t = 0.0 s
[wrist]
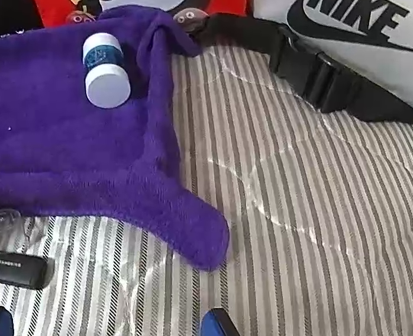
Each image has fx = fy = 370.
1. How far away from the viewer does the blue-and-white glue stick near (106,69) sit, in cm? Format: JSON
{"answer_cm": 27.1}
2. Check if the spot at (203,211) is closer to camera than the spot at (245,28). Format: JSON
{"answer": true}
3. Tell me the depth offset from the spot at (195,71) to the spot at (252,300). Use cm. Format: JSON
{"answer_cm": -14.0}
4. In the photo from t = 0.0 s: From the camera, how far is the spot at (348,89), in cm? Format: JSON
{"answer_cm": 28.6}
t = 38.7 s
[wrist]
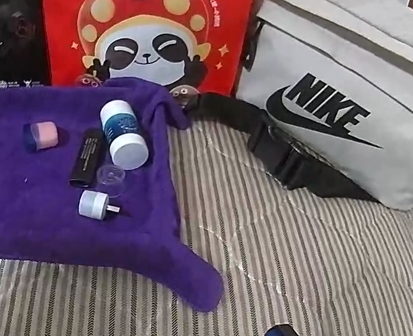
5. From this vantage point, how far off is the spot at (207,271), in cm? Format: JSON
{"answer_cm": 26.5}
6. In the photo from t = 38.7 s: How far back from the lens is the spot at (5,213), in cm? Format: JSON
{"answer_cm": 28.7}
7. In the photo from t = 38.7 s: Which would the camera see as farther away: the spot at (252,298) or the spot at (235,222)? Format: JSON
{"answer": "spot at (235,222)"}
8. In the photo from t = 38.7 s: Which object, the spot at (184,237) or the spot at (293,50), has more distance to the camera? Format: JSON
{"answer": "spot at (293,50)"}
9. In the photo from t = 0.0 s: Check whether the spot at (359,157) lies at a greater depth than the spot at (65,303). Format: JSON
{"answer": true}
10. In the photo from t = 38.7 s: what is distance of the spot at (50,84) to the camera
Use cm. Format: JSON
{"answer_cm": 42.7}
